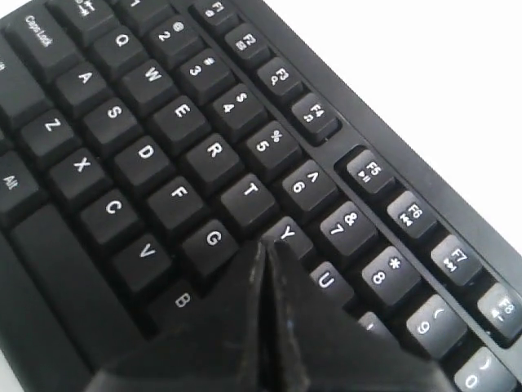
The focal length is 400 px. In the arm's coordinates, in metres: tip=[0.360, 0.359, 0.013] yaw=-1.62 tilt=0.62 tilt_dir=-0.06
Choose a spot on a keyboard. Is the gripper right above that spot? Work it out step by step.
Keyboard: at (176, 131)
Going straight down, the gripper lands at: (265, 292)
Error right in the image ≈ -0.032 m
Error up in the image ≈ 0.054 m
Image right, in the arm's axes = (cos(yaw), sin(yaw)) = (cos(-1.62), sin(-1.62)) = (-0.049, -0.999)
Image up, in the arm's axes = (-sin(yaw), cos(yaw)) = (0.999, -0.049)
Move = error right × image right + error up × image up = -0.032 × (-0.049, -0.999) + 0.054 × (0.999, -0.049) = (0.056, 0.029) m
New position = tip + move = (0.360, 0.359) + (0.056, 0.029) = (0.416, 0.388) m
Length of the move = √(0.056² + 0.029²) = 0.063 m
Lined up (within 0.02 m)? 0.063 ≥ 0.02, so no
